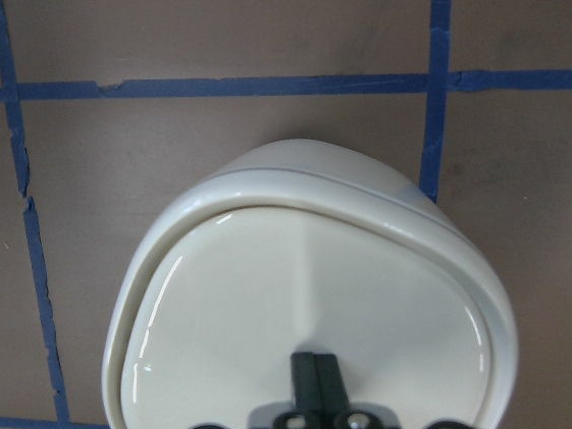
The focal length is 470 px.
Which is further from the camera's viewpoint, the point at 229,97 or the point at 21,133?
the point at 21,133

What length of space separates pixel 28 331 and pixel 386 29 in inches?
11.82

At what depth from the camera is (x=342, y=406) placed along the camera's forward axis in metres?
0.12

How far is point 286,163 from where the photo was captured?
0.17m

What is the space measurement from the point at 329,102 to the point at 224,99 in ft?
0.19

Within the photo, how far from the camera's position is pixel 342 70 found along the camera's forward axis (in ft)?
0.81

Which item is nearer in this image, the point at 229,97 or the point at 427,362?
the point at 427,362

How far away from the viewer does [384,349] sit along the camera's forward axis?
15.6 cm

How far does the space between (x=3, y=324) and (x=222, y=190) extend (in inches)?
10.37

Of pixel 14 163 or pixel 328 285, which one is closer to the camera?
pixel 328 285

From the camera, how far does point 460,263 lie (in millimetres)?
145

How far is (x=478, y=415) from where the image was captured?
16.0cm

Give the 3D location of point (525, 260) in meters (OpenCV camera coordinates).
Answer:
(0.135, 0.026, 0.267)

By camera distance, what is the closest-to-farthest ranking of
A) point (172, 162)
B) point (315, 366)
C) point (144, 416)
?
point (315, 366), point (144, 416), point (172, 162)

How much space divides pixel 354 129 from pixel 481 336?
13.7 cm

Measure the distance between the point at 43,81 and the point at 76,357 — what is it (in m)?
0.18

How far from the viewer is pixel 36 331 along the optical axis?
32.2cm

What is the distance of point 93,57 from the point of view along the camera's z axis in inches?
10.28

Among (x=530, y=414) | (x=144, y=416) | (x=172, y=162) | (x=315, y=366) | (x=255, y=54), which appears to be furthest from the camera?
(x=530, y=414)

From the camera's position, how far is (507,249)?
0.875 ft

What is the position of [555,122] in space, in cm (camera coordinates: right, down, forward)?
(13.9, -4.8, 24.4)

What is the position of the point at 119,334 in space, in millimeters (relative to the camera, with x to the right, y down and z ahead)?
(-58, 42, 165)

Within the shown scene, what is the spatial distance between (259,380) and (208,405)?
21mm
